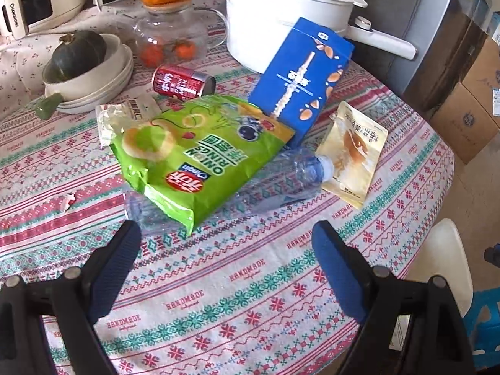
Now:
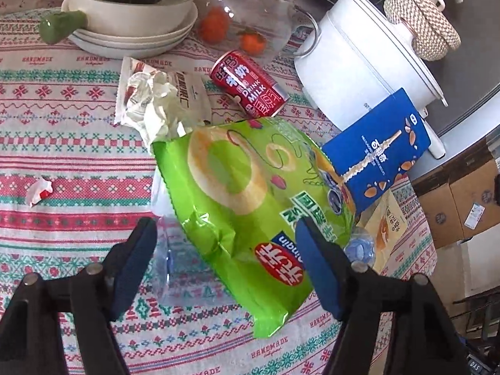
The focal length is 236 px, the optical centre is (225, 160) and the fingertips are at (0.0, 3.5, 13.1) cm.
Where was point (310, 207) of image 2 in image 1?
[214, 142]
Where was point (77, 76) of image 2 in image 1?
[73, 131]
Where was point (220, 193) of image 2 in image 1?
[142, 154]
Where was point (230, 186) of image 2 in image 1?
[149, 149]
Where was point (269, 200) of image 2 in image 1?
[176, 148]
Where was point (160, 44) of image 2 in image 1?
[114, 87]
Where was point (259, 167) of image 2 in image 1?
[171, 132]
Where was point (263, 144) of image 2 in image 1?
[181, 117]
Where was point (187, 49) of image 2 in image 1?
[137, 80]
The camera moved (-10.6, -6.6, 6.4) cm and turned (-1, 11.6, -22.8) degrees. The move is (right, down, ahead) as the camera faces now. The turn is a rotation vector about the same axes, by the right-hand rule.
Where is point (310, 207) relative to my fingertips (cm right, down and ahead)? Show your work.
Same point in image 1: (214, 142)
Lens distortion: small
Without the rotation = (214, 142) rotated by (1, -11.6, 22.8) degrees = (175, 125)
Parallax in x = 175 - 310 = -135 px
Pixels from centre = 175 - 225 = -50 px
Depth = (focal length · move right - pixels from centre · move ahead) / parallax = (236 · (-10.6) - (-50) · 6.4) / (-135) = (-2501.6 - (-320)) / (-135) = -2181.6 / (-135) = 16.2 cm
Right of the camera ≈ 6.2 cm
Down from the camera ≈ 3.4 cm
Offset = (right, down, depth) - fingertips = (6.2, 3.4, 16.2) - (0.0, 3.5, 13.1) = (6.2, -0.1, 3.1) cm
Between the fingers? no
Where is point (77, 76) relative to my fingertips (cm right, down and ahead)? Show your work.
Same point in image 1: (73, 131)
Lens distortion: too large to triangulate
Depth by eye ≈ 19.5 cm
Right of the camera ≈ -15.1 cm
Down from the camera ≈ -8.6 cm
Offset = (right, down, depth) - fingertips = (-15.1, -8.6, 19.5) - (0.0, 3.5, 13.1) = (-15.1, -12.1, 6.4) cm
Between the fingers? no
